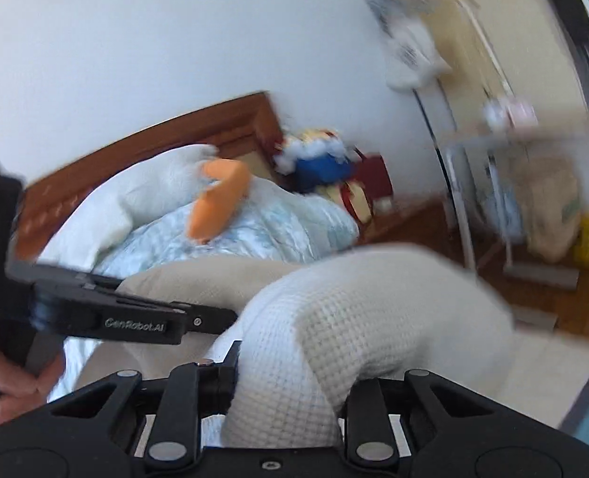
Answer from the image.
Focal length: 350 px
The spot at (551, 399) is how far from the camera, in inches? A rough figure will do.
13
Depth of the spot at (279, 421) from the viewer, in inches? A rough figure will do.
3
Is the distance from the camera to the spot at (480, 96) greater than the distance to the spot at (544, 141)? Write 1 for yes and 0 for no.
1
